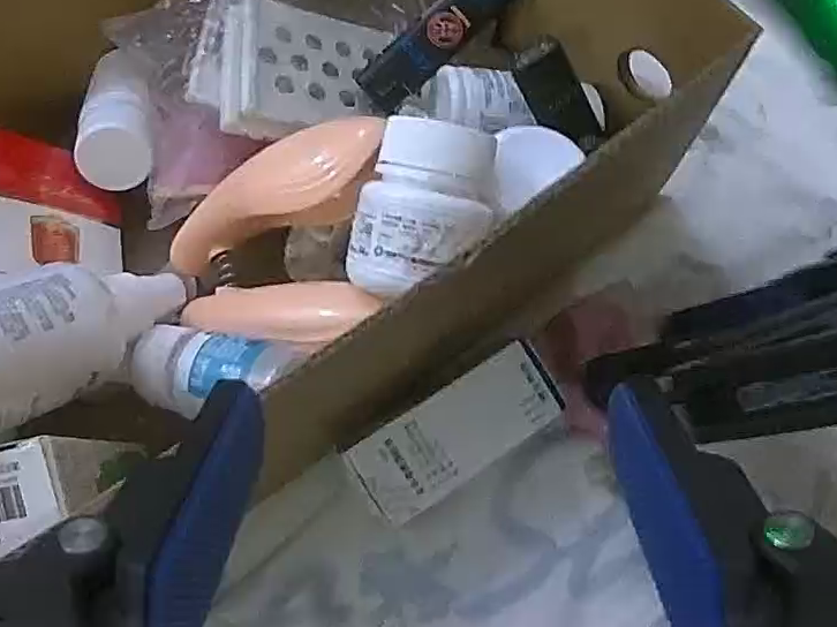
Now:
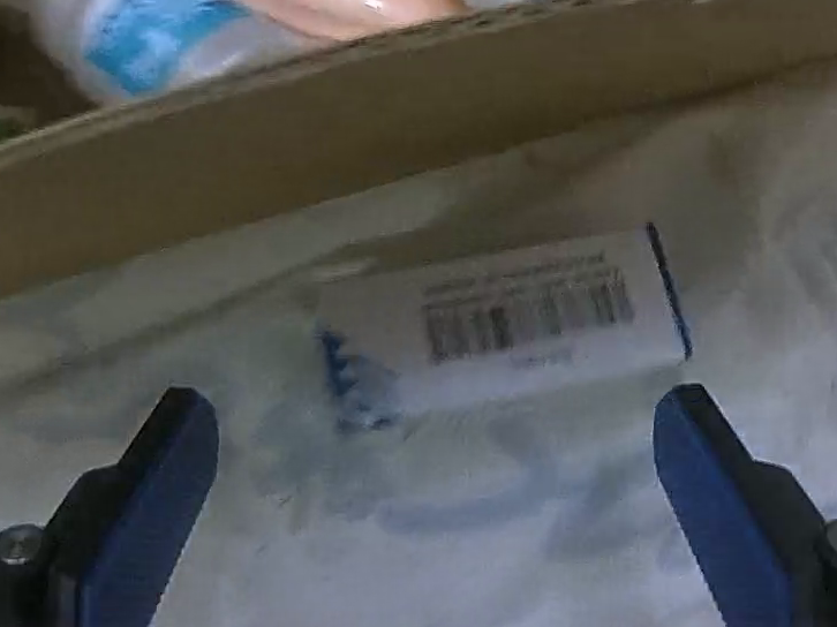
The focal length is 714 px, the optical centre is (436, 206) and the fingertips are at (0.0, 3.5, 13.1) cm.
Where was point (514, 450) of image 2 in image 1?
[523, 539]
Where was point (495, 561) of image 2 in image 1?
[542, 614]
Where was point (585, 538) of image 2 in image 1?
[594, 578]
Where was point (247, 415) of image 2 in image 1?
[348, 582]
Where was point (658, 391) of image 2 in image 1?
[589, 465]
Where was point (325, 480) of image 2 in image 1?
[412, 602]
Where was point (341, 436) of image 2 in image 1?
[410, 570]
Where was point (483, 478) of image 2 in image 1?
[511, 564]
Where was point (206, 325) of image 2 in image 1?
[305, 534]
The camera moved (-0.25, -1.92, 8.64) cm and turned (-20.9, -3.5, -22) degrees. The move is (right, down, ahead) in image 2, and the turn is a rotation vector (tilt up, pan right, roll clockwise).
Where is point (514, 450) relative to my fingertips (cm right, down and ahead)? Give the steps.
In image 1: (523, 539)
Lens distortion: too large to triangulate
Estimated depth: about 14.0 cm
Right of the camera: about 1.6 cm
Down from the camera: about 5.0 cm
Offset = (right, down, depth) - fingertips = (1.6, 5.0, 14.0) - (0.0, 3.5, 13.1) = (1.6, 1.5, 0.9) cm
Between the fingers? maybe
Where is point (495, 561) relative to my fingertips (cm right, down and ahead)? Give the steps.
In image 1: (542, 614)
Lens distortion: too large to triangulate
Estimated depth: about 13.6 cm
Right of the camera: about 1.2 cm
Down from the camera: about 7.5 cm
Offset = (right, down, depth) - fingertips = (1.2, 7.5, 13.6) - (0.0, 3.5, 13.1) = (1.2, 4.0, 0.5) cm
Between the fingers? no
